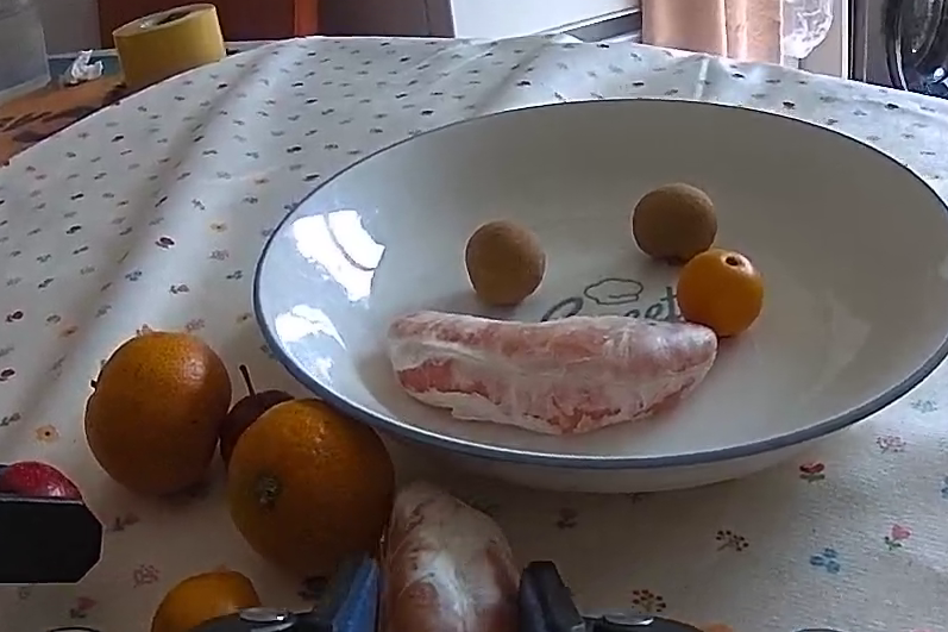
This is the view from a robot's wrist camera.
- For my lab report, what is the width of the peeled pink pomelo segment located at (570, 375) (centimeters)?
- About 2.8 centimeters.
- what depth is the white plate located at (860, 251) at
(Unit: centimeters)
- Depth: 25.2 centimeters.
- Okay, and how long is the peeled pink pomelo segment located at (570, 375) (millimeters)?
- around 81 millimeters
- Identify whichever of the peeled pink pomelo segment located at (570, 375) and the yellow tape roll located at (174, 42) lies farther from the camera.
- Looks like the yellow tape roll.
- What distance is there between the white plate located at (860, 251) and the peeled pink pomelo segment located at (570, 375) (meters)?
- It's about 0.109 meters.
